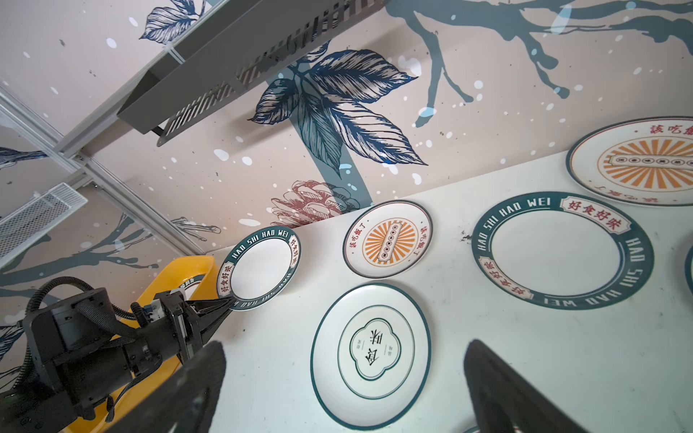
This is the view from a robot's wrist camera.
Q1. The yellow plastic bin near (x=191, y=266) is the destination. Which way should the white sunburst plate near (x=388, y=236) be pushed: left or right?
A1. Left

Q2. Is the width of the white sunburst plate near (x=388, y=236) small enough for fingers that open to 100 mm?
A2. No

